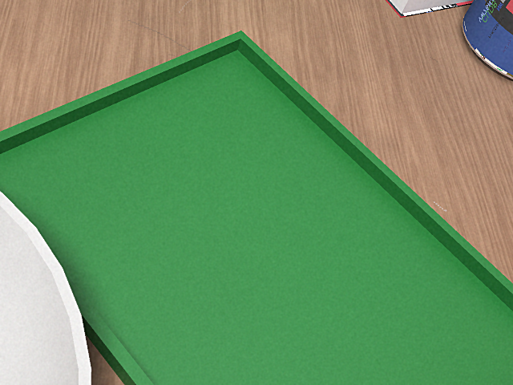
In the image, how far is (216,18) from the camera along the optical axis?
0.328 meters

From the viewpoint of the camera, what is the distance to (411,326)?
0.246 meters

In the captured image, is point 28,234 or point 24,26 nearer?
point 28,234

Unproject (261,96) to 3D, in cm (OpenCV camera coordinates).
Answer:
(0.2, -4.3, 29.9)

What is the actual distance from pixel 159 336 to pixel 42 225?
58 millimetres

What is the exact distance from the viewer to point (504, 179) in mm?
310

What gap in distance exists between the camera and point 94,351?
0.703ft

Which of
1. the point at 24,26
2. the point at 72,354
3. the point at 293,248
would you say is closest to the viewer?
the point at 72,354

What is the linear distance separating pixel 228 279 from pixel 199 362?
0.033 meters

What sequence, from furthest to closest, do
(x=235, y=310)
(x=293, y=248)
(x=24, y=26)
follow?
(x=24, y=26) → (x=293, y=248) → (x=235, y=310)

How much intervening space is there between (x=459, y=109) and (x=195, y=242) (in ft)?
0.537

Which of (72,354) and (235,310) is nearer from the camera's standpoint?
(72,354)

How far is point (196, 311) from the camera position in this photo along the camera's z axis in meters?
0.228

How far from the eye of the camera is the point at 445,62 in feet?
1.157

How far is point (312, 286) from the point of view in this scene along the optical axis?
0.805ft

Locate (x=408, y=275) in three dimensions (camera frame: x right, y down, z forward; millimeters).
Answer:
(60, 32, 259)

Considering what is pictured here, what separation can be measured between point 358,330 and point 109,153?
0.382 feet

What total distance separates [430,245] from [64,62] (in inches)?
6.82

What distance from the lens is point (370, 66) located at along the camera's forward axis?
33.5 cm

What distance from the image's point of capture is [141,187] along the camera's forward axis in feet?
0.831

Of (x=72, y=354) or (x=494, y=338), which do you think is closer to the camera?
(x=72, y=354)

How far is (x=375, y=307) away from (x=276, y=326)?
0.133ft

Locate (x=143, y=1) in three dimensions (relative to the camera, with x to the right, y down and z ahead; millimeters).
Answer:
(-55, -93, 322)
